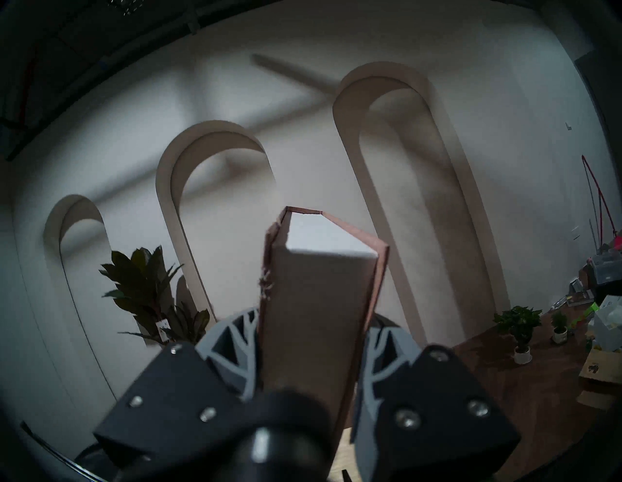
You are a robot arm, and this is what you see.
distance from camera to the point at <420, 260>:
169.6 cm.
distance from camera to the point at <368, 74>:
162.7 cm.
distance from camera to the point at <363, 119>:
169.9 cm.
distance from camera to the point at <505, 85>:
149.2 cm.
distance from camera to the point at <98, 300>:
171.2 cm.
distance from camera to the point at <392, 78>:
168.7 cm.
